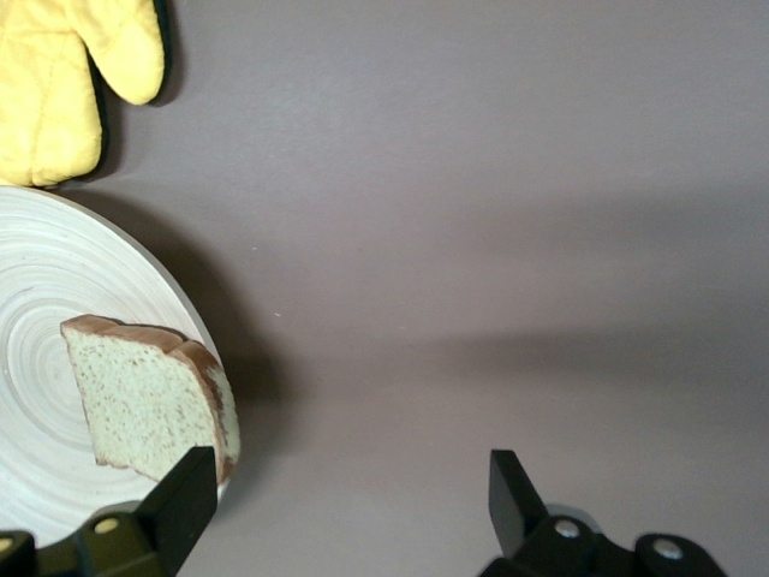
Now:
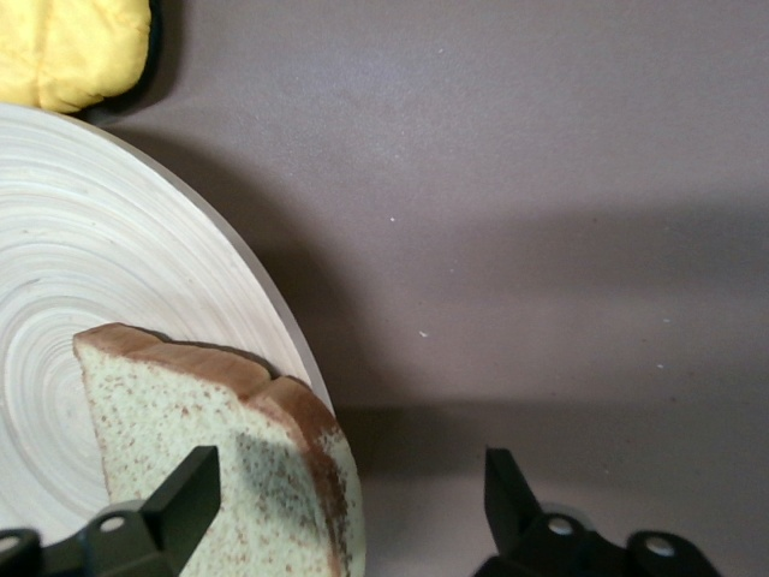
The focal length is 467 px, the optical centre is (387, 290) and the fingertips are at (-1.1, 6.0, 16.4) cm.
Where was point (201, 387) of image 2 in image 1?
[142, 348]
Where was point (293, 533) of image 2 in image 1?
[196, 422]
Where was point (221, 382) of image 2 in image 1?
[153, 344]
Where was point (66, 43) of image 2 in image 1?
[50, 148]
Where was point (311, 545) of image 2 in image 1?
[205, 427]
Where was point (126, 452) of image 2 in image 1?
[99, 393]
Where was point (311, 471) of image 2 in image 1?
[201, 386]
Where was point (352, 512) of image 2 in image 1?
[227, 409]
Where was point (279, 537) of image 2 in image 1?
[190, 427]
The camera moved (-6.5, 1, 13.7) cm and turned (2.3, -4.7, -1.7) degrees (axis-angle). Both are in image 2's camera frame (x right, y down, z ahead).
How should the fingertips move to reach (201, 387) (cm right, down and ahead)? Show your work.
Same point in image 1: (142, 348)
Lens distortion: small
Without the rotation = (142, 348) rotated by (-2.3, 4.7, 1.7) degrees = (186, 358)
Parallax in y = 358 - 387 = -29 px
Pixels from centre = 358 - 290 = 68 px
Depth = (focal length × move down - pixels from centre × move ahead) / parallax = (467 × 1 - 68 × 13.7) / (-29) = (467 - 931.6) / (-29) = -464.6 / (-29) = 16.0 cm
Right of the camera = (x - centre x) × depth / focal length = (201 - 387) × 16.0 / 467 = -6.4 cm
Down from the camera = (y - centre y) × depth / focal length = (387 - 290) × 16.0 / 467 = 3.3 cm
From the fingertips = (right, down, depth) - fingertips = (-6.4, 3.3, 16.0) - (-1.1, 6.0, 16.4) = (-5.3, -2.7, -0.4) cm
Between the fingers? no
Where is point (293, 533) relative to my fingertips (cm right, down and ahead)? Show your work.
Same point in image 1: (196, 422)
Lens distortion: small
Without the rotation = (196, 422) rotated by (-2.3, 4.7, 1.7) degrees = (233, 433)
Parallax in y = 433 - 533 = -100 px
Pixels from centre = 433 - 290 = 143 px
Depth = (focal length × move down - pixels from centre × move ahead) / parallax = (467 × 1 - 143 × 13.7) / (-100) = (467 - 1959.1) / (-100) = -1492.1 / (-100) = 14.9 cm
Right of the camera = (x - centre x) × depth / focal length = (293 - 387) × 14.9 / 467 = -3.0 cm
Down from the camera = (y - centre y) × depth / focal length = (533 - 290) × 14.9 / 467 = 7.8 cm
From the fingertips = (right, down, depth) - fingertips = (-3.0, 7.8, 14.9) - (-1.1, 6.0, 16.4) = (-1.9, 1.8, -1.5) cm
Between the fingers? maybe
